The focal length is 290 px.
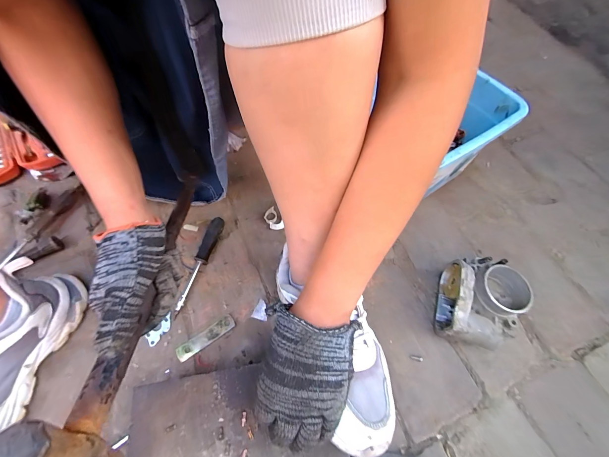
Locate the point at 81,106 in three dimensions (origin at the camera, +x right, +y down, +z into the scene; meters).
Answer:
(-0.205, -0.111, 0.265)

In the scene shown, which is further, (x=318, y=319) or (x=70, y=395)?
(x=70, y=395)

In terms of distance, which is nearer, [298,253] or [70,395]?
[298,253]

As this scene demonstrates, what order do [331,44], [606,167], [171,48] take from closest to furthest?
1. [331,44]
2. [171,48]
3. [606,167]

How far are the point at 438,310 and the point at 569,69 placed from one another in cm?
86.3

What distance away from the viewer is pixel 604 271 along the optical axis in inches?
19.00

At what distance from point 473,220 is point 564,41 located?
2.631 feet

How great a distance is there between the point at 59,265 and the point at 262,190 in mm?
348

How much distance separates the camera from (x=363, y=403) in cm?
28.2

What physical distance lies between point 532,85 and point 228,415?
3.442 ft

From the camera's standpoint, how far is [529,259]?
496 millimetres

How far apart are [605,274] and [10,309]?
2.820 feet

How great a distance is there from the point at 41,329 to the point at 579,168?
965 millimetres

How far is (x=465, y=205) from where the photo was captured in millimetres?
552

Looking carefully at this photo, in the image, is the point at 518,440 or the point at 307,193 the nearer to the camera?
the point at 307,193

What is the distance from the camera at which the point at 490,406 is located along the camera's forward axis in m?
0.381

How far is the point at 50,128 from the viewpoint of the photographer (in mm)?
278

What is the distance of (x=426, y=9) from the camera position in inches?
6.65

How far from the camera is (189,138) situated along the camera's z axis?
0.405 metres

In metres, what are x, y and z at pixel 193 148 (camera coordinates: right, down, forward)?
(-0.162, -0.116, 0.423)

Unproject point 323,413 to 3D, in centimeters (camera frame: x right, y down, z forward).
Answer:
(1.7, 16.1, 25.1)

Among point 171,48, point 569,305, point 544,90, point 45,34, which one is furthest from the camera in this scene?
point 544,90

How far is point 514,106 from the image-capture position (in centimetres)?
46.5
